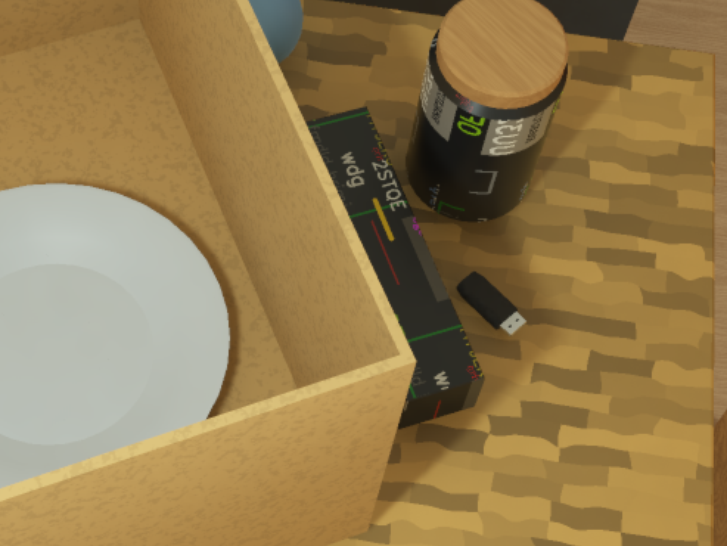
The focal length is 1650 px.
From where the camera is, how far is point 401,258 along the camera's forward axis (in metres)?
0.961

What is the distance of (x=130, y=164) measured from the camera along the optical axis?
40.08 inches

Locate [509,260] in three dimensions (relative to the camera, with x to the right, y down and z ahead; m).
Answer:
(0.089, -0.008, 1.015)

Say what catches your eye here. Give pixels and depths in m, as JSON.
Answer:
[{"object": "jar", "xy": [485, 105], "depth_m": 0.916}, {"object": "plug", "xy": [490, 303], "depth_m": 0.987}, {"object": "plate", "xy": [44, 334], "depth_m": 0.953}, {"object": "box", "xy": [400, 266], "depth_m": 0.959}]

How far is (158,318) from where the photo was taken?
37.88 inches

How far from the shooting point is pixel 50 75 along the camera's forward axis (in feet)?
3.425

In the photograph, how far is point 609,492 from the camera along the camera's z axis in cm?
94.7

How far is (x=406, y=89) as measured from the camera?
3.506ft

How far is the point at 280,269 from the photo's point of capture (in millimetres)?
903

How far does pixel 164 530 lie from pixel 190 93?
30.5 cm

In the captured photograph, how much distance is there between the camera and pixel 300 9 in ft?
3.391

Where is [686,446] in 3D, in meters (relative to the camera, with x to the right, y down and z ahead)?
(0.188, 0.101, 0.966)
